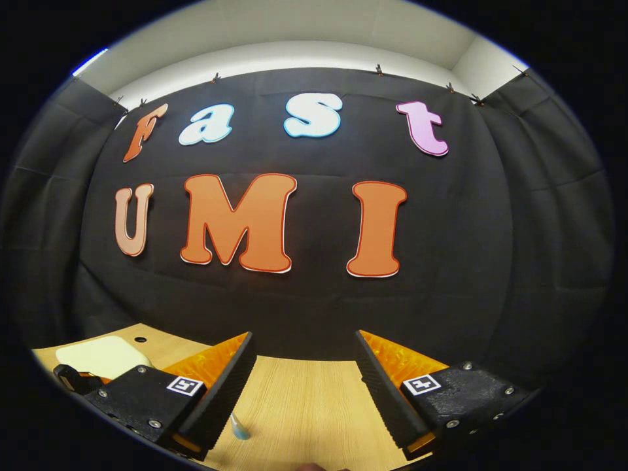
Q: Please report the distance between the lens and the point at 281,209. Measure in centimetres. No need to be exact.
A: Approx. 56cm
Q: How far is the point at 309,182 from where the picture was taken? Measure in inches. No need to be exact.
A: Approx. 22in
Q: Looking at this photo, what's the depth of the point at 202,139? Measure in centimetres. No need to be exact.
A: Approx. 59cm
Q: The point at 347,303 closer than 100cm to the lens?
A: Yes
